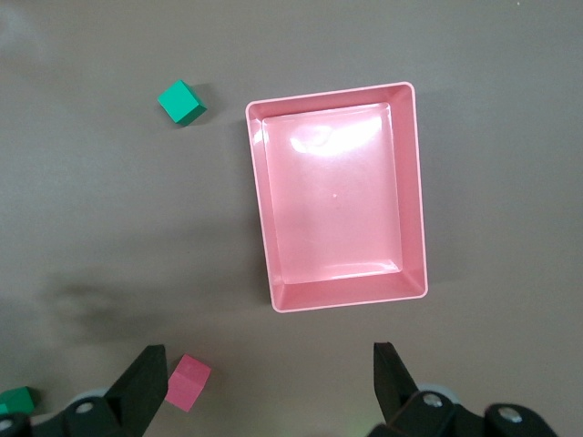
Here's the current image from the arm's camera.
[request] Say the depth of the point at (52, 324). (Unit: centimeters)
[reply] Estimated at 67.6 centimeters.
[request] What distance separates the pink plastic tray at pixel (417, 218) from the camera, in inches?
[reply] Depth: 21.1 inches.
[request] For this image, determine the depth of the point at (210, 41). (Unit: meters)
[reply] Approximately 0.581 meters.
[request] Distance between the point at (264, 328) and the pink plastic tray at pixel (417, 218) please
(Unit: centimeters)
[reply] That's roughly 34.3 centimeters.
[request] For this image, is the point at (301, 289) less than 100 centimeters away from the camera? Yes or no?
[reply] yes
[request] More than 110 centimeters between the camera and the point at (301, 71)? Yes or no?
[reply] no
